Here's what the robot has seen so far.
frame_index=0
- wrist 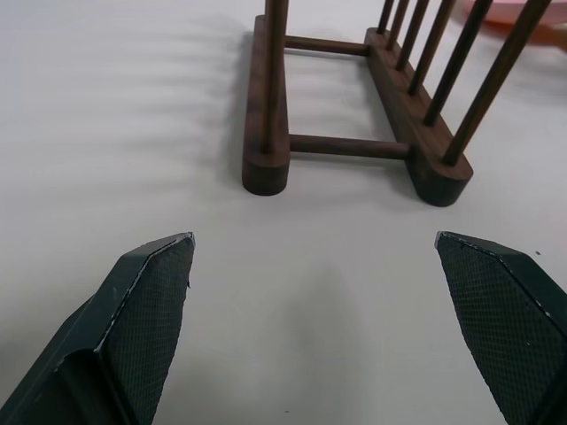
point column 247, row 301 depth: 13.0 cm
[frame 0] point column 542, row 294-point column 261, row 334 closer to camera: Point column 542, row 294
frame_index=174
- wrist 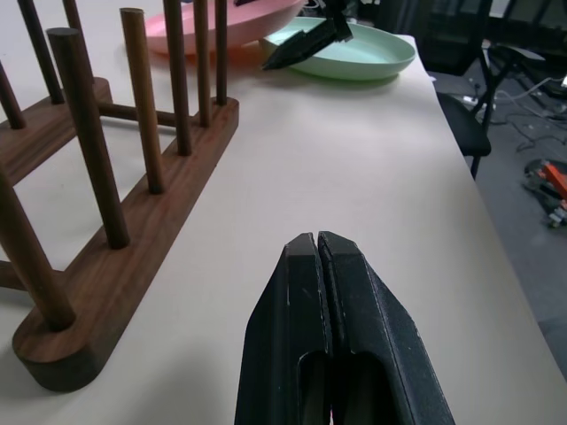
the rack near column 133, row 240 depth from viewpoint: 14.8 cm
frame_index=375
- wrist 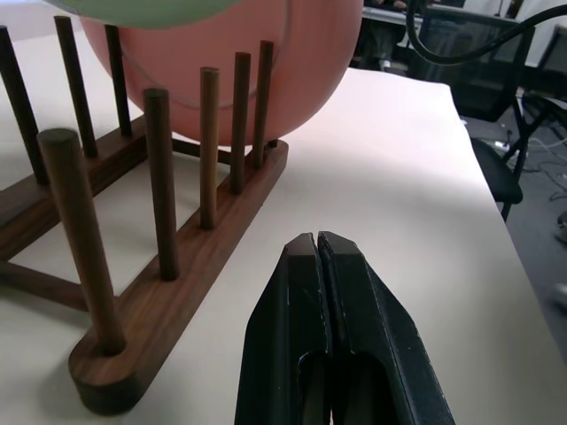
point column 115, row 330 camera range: 11.7 cm
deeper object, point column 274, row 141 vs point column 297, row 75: Point column 274, row 141
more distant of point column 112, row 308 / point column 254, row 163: Point column 254, row 163
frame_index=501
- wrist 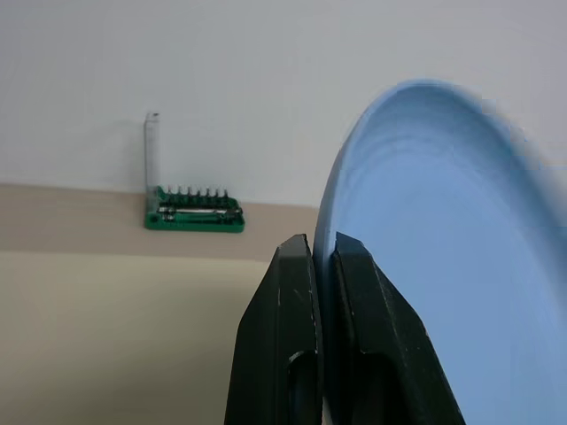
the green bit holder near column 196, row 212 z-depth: 57.5 cm
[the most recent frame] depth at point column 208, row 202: 61.7 cm
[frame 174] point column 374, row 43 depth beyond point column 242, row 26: 17.8 cm
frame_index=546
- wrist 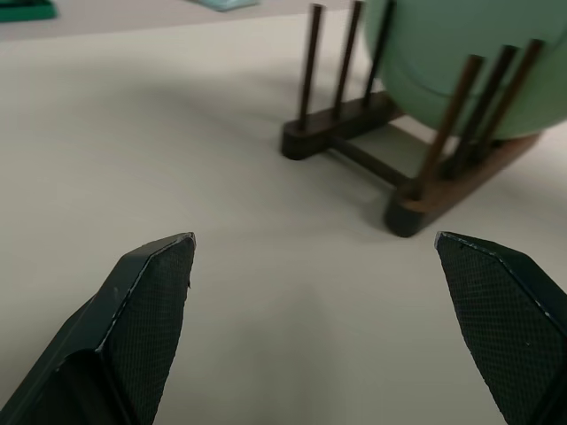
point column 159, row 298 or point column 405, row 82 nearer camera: Point column 159, row 298
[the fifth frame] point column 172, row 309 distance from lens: 8.4 cm
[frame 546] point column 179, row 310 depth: 9.0 cm
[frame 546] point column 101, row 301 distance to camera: 6.3 cm
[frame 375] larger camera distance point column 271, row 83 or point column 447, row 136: Point column 447, row 136
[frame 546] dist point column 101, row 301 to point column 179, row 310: 2.8 cm
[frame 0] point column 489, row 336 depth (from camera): 7.8 cm
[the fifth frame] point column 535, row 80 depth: 20.1 cm
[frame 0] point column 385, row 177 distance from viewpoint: 19.7 cm
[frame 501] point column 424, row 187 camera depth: 15.6 cm
